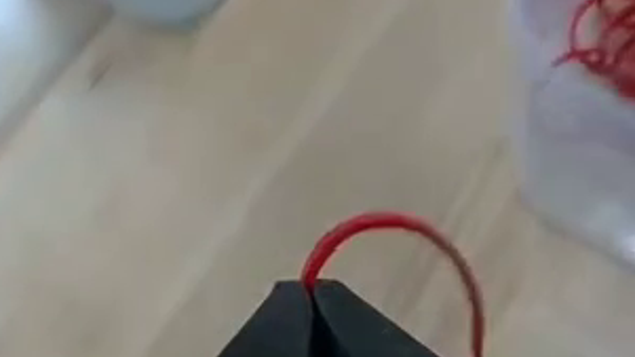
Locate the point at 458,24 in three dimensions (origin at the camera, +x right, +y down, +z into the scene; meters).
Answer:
(0.045, -0.049, 0.226)

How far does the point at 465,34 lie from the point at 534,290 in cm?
8.3

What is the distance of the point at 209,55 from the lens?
23.3 centimetres

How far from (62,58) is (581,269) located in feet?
0.603

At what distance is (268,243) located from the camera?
0.206 metres

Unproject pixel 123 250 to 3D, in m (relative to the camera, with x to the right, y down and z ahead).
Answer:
(-0.061, 0.023, 0.210)

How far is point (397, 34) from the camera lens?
22.7cm

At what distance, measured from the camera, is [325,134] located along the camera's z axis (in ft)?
0.712

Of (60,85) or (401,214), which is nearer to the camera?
(401,214)

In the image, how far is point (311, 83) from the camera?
22.4 centimetres

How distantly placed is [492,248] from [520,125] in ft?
0.127

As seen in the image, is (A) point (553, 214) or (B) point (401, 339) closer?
(B) point (401, 339)

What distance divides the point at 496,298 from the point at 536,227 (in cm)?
2.4

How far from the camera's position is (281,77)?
0.743ft

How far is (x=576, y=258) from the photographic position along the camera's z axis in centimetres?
19.4

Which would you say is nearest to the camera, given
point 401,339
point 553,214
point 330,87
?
point 401,339

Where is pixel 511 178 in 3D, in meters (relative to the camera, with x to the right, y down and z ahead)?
(0.055, 0.000, 0.204)

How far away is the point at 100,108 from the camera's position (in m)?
0.231

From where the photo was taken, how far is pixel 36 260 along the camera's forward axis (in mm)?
212

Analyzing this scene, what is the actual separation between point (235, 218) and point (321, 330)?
0.410ft

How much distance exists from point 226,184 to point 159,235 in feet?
0.087

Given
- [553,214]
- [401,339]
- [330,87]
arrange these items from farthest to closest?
[330,87] → [553,214] → [401,339]

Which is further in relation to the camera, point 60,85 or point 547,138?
point 60,85
